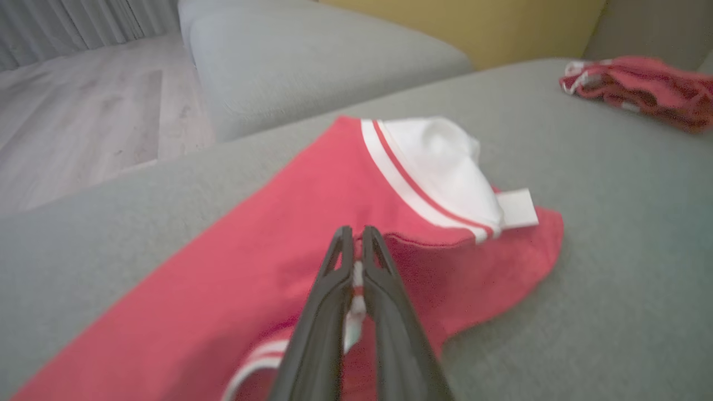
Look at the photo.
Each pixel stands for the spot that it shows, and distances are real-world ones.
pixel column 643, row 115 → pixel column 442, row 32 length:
21.7 inches.
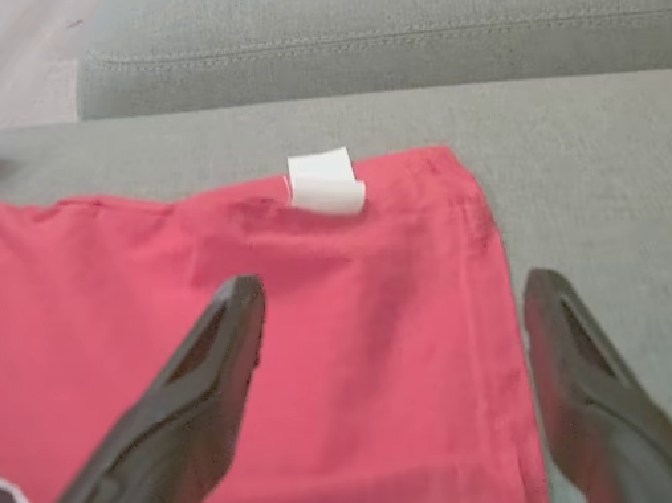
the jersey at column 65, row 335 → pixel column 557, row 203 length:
7.1 inches.
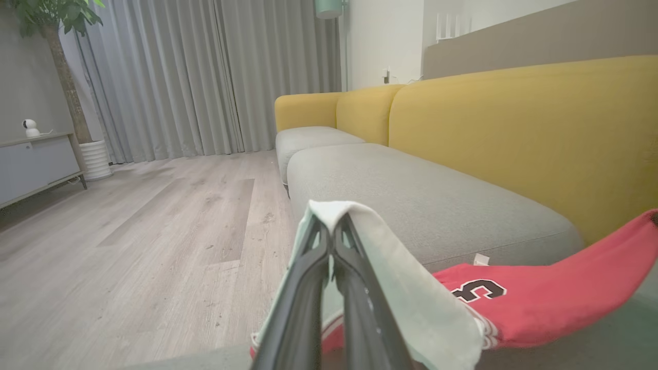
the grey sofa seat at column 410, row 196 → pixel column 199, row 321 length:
28.1 inches.
